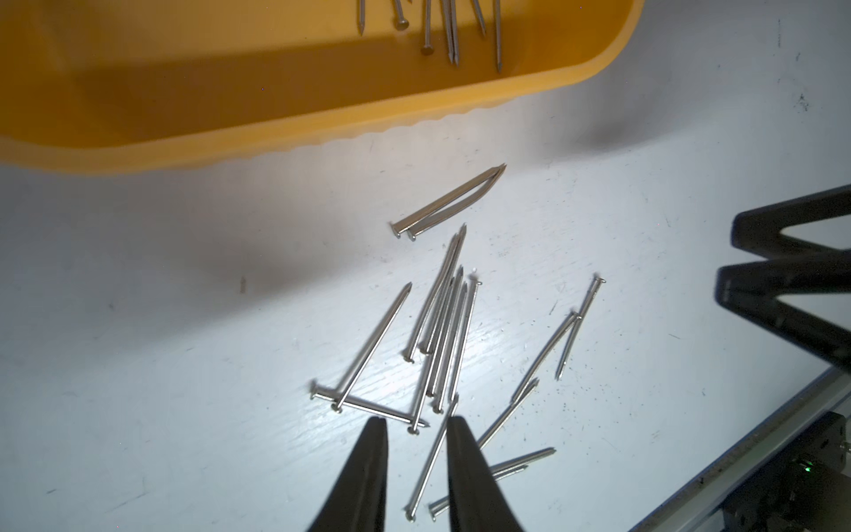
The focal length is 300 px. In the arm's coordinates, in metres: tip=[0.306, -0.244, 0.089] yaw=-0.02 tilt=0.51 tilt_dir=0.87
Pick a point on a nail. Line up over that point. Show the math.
Nail: at (338, 403)
Where the gripper would land: (376, 346)
Gap right in the picture ≈ -0.021 m
Gap up in the picture ≈ -0.025 m
Picture right, in the arm's axes = (cos(yaw), sin(yaw)) = (cos(-0.02), sin(-0.02)) = (1.000, -0.020)
Picture up, in the arm's axes = (-sin(yaw), cos(yaw)) = (0.020, 1.000)
Move = gap right × picture right + gap up × picture up = -0.021 × (1.000, -0.020) + (-0.025) × (0.020, 1.000) = (-0.022, -0.025) m
Target = tip + move = (0.306, -0.244) + (-0.022, -0.025) = (0.284, -0.269) m
Length of the move = √((-0.022)² + (-0.025)²) = 0.033 m
Lined up already (within 0.02 m)? 0.033 ≥ 0.02, so no
